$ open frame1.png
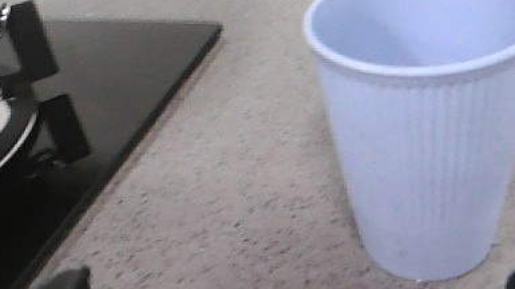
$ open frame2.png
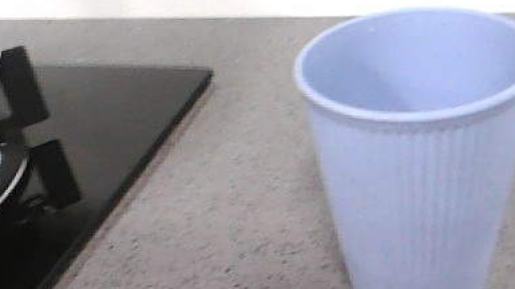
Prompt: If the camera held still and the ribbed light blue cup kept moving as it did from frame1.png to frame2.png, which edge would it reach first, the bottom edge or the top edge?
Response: the bottom edge

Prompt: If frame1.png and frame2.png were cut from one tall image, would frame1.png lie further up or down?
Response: down

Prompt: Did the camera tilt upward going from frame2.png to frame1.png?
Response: no

